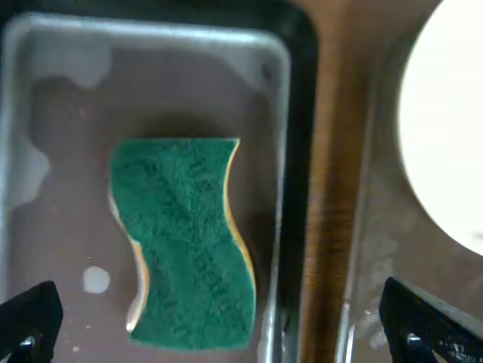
Input: How far from the tips of my gripper is the green sponge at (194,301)?
A: 9 cm
B: 18 cm
Output: A
